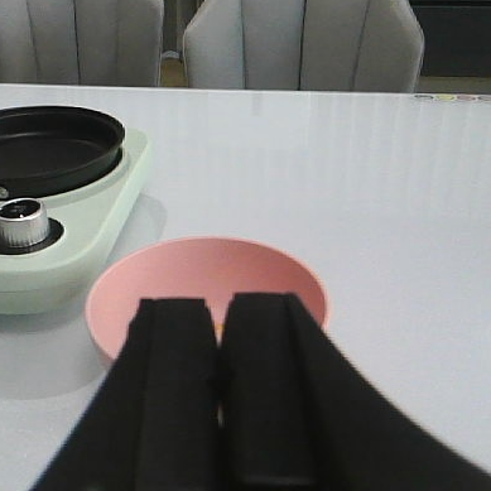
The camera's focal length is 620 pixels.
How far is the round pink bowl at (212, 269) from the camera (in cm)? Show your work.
True size: about 13.1 cm
Edges: (84, 310), (311, 271)
Size in the image = sqrt((311 - 84)^2 + (310 - 271)^2) = 230 px
Depth = focal length * true size / size in the image = 620 * 13.1 / 230 = 35.3 cm
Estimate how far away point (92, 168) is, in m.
0.468
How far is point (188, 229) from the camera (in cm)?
52.8
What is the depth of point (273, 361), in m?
0.095
